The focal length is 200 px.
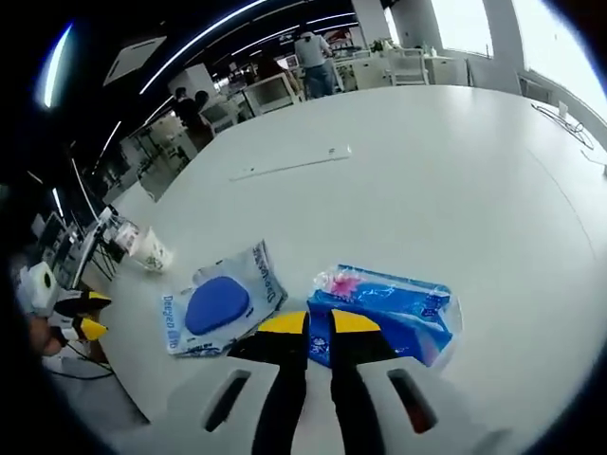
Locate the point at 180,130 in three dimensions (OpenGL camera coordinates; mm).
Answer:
(-2764, 1918, -3233)

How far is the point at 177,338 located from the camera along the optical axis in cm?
19.4

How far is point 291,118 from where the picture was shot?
67.5 cm

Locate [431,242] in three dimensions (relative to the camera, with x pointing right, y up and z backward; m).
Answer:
(0.138, -0.024, -0.203)

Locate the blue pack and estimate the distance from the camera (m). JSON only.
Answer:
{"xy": [389, 313], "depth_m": 0.146}

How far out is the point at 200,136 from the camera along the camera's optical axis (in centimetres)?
291.8

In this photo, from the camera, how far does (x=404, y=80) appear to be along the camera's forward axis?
195.2 cm

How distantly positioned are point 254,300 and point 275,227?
0.119 meters

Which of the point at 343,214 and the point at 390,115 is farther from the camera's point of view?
the point at 390,115

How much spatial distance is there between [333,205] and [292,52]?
326.4 centimetres

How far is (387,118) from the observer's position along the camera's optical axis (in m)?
0.456

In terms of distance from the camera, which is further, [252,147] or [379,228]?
[252,147]

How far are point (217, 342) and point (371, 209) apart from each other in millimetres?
267

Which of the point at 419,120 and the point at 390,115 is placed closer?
the point at 419,120

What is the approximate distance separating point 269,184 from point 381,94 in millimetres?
605

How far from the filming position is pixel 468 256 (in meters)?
0.173

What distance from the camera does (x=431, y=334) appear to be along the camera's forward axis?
118 millimetres

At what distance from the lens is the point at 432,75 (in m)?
1.874
